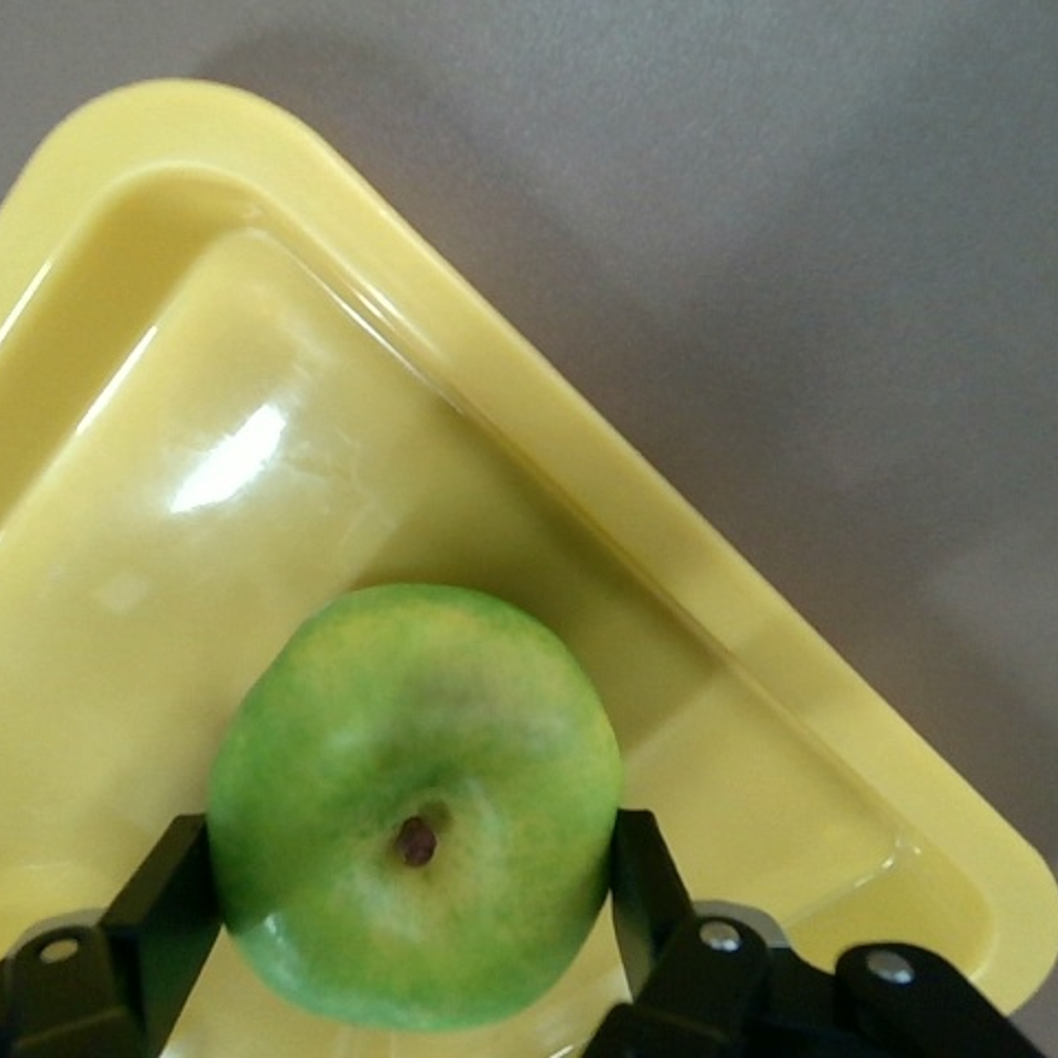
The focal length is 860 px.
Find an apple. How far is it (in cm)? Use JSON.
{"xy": [417, 770], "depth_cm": 13.2}
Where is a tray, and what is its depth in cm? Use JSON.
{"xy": [197, 402], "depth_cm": 18.0}
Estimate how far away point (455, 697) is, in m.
0.133
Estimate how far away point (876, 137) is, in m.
0.150
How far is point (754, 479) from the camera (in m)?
0.177
